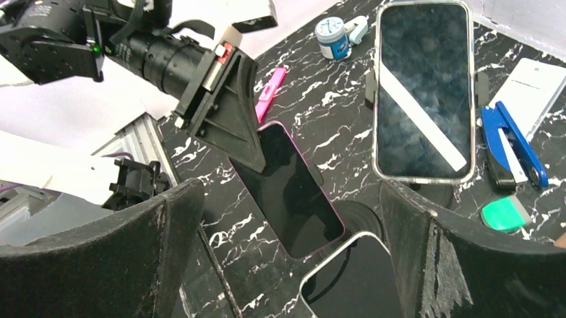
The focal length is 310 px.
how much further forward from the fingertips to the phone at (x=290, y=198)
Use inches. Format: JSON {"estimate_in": 3.6}
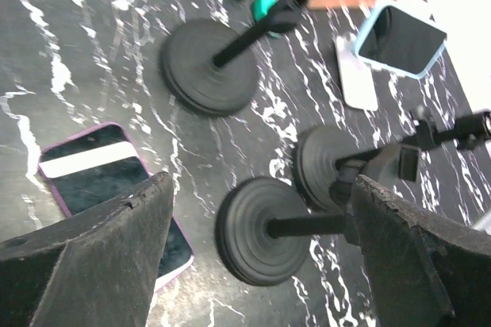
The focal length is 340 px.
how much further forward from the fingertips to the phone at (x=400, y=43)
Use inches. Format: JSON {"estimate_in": 11.7}
